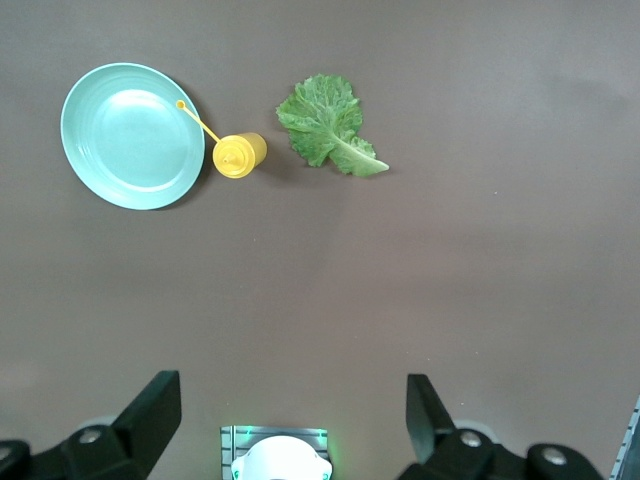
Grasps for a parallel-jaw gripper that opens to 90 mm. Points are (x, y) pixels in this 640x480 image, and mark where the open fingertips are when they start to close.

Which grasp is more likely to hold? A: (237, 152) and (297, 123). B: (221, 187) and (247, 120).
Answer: B

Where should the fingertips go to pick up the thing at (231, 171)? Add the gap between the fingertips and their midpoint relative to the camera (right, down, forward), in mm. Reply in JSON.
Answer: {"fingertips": [[208, 171], [256, 128]], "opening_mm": 75, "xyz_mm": [-105, -106, 449]}

